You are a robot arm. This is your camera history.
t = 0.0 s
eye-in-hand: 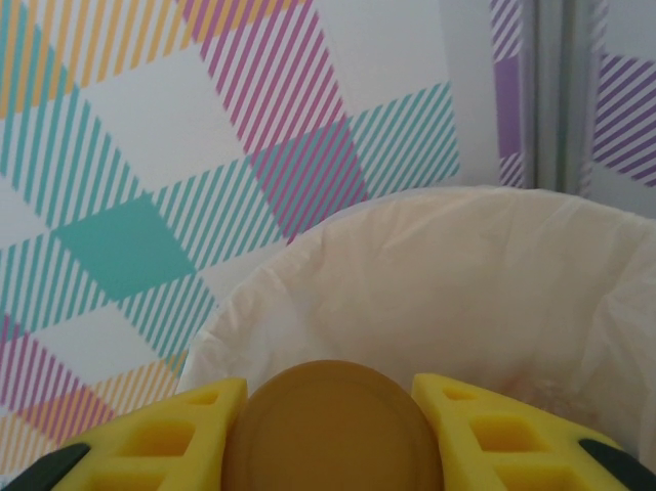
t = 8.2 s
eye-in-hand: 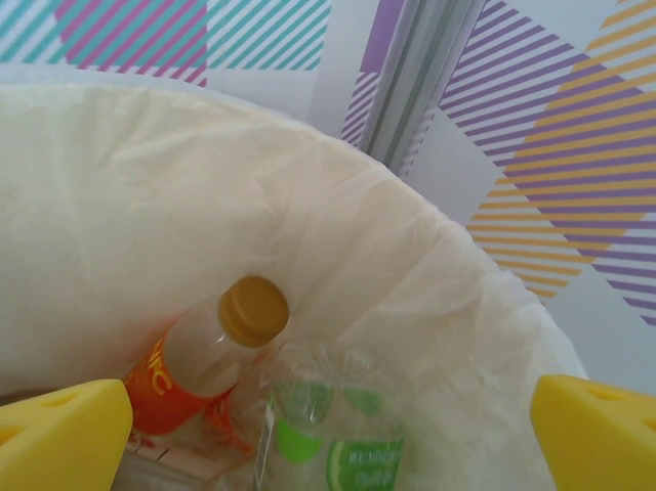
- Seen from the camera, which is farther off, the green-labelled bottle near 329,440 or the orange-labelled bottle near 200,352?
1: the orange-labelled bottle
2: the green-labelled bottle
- 1
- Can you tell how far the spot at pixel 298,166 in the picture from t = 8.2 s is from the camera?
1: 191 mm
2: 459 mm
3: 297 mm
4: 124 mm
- 1
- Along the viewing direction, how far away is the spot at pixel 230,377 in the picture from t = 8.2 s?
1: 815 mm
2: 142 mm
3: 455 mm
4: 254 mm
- 4
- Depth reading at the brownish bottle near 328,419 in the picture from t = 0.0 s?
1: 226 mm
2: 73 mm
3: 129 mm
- 2
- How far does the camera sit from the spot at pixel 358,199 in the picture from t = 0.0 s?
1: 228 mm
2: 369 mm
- 2
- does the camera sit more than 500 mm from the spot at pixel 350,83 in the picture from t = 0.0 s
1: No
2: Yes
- 1
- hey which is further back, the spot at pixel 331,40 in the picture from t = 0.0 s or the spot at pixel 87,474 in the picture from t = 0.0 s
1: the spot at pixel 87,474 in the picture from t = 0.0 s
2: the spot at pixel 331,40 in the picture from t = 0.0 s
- 2
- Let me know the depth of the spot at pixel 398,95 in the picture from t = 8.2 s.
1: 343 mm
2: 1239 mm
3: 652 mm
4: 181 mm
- 1
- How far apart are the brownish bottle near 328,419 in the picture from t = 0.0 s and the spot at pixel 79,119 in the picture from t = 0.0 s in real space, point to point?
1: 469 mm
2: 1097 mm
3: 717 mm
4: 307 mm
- 4
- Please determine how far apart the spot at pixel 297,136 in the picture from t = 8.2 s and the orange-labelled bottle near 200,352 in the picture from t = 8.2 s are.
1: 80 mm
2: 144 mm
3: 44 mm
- 2
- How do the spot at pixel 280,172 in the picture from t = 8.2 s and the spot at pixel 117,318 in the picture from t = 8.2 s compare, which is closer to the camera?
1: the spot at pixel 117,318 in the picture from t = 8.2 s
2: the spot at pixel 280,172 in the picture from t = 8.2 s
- 2
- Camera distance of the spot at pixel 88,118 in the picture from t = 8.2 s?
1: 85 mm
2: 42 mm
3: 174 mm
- 3
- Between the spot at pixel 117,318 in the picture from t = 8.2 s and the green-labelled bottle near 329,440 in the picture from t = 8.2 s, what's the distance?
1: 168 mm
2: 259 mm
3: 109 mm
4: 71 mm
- 1
